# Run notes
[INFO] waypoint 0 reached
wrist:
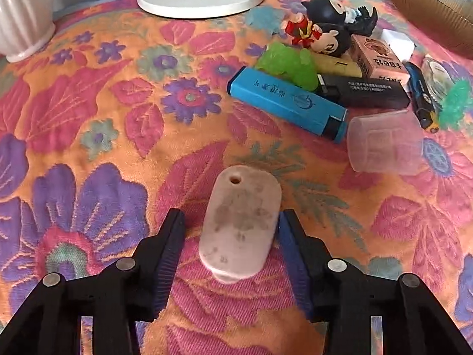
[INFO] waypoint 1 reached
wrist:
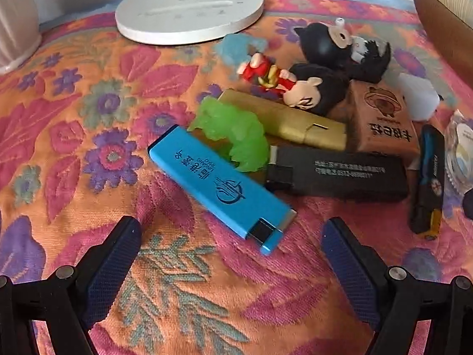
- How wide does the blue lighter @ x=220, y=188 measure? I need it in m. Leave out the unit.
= 0.024
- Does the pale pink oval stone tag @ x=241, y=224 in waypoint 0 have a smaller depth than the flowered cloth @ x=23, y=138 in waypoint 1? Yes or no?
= Yes.
